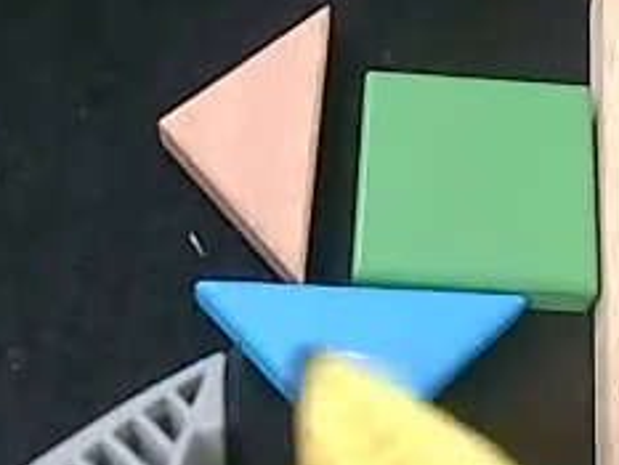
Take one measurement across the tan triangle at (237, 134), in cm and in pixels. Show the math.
Real size ≈ 2.5 cm
Endpoints: (160, 127), (318, 143)
Size in the image = √((318 - 160)² + (143 - 127)²) = 159 px
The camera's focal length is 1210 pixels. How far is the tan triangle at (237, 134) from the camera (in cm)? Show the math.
Distance = focal length · real size / size in the image = 1210 · 2.5 / 159 = 19.0 cm
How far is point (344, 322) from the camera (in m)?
0.17
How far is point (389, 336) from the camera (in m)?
0.17
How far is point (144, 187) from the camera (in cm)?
18.5
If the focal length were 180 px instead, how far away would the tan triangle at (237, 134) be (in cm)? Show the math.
Distance = focal length · real size / size in the image = 180 · 2.5 / 159 = 2.8 cm
